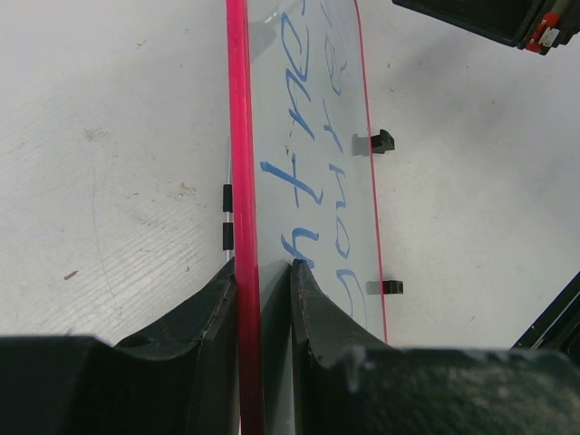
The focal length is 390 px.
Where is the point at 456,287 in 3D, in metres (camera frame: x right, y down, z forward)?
(0.184, 0.078, 0.435)

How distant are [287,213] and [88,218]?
26.4 centimetres

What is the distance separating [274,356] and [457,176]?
0.399m

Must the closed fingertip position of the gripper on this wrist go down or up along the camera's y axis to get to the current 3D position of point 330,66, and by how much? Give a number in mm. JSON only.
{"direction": "up", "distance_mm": 122}

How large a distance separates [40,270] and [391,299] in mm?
336

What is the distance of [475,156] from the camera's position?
465mm

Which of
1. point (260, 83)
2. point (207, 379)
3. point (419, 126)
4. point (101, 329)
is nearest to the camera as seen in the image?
point (207, 379)

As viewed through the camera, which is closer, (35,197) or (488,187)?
(35,197)

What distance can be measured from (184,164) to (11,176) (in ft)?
0.492

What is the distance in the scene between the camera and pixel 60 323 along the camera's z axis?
331 millimetres

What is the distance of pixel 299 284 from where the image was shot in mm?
111

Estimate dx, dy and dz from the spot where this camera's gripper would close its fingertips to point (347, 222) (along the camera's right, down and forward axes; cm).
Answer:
(4.9, -1.5, 13.0)

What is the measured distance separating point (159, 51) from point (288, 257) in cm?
32.3

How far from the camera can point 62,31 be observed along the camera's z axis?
366 mm

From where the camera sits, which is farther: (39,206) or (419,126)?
(419,126)

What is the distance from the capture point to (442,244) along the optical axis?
438 mm

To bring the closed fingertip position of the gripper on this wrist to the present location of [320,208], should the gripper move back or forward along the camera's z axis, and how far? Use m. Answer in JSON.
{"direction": "forward", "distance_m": 0.059}

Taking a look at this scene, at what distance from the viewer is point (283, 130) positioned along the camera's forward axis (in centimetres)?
16.2

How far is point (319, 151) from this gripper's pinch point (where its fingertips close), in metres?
0.093

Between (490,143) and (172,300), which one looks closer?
(172,300)

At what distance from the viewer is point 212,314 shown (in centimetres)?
9.0

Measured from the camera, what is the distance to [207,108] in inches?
15.41

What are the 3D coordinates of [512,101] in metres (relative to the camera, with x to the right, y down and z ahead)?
(0.277, -0.145, 0.492)

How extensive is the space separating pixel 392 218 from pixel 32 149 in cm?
35.8

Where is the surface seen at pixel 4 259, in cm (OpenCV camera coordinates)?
(-24.5, 3.6, 32.7)

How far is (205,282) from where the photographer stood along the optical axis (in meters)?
0.367

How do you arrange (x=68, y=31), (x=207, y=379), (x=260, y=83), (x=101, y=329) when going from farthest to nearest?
(x=68, y=31)
(x=101, y=329)
(x=260, y=83)
(x=207, y=379)
